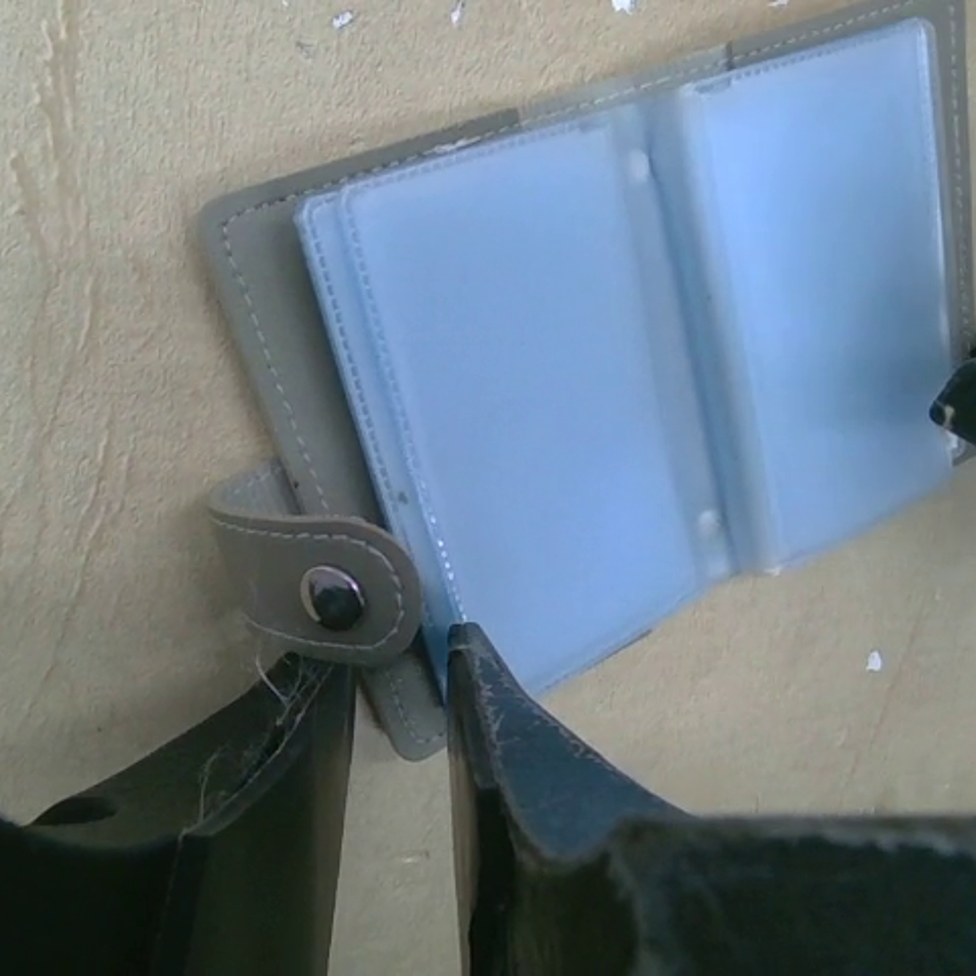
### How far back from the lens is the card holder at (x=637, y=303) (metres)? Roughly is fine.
0.16 m.

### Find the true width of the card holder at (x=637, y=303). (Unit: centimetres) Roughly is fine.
9 cm.

